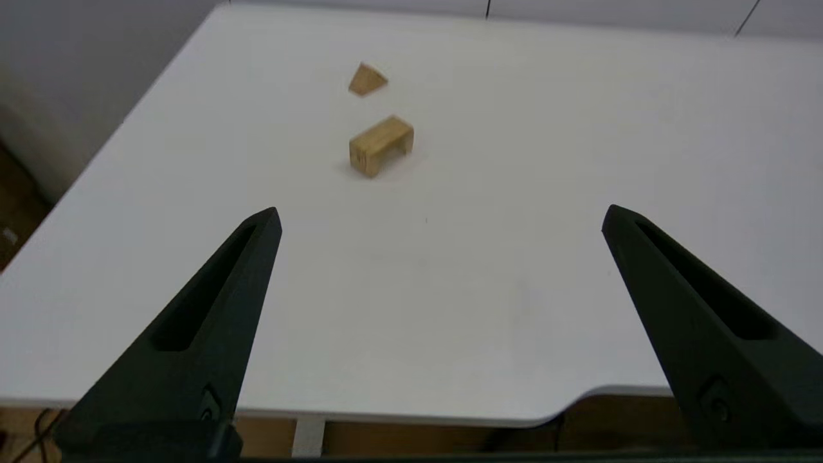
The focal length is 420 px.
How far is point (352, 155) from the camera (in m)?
0.395
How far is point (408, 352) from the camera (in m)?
0.291
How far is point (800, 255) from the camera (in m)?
0.369
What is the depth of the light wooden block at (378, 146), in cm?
40.8
